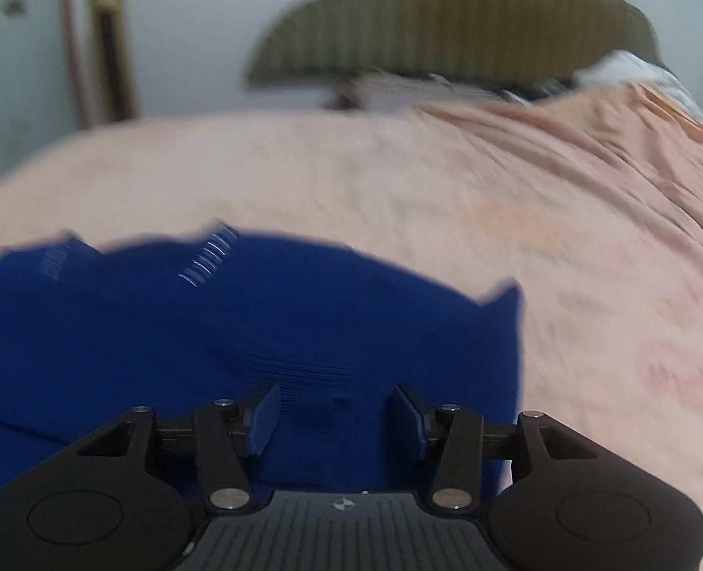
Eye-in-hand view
**Farther one, the surface at 326,56 or the rumpled peach blanket seen at 626,153?**
That's the surface at 326,56.

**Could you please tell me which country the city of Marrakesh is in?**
Morocco

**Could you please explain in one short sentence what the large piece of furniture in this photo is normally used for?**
It is normally used for sleeping or resting on.

**What is the distance between the rumpled peach blanket seen at 626,153 and the surface at 496,260, measured point to point in centimeters?**
My estimate is 39.4 centimeters.

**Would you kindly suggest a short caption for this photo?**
Gripper facing blue fabric on a bed

**Distance of the olive padded headboard seen at 448,21 from the lens in centimeters?**
Depth: 111.6 centimeters.

**If you stretched a string from the surface at 548,226 straight to the olive padded headboard seen at 448,21, how long would it be in centimeters?**
roughly 124.9 centimeters

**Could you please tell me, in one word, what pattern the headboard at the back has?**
Striped

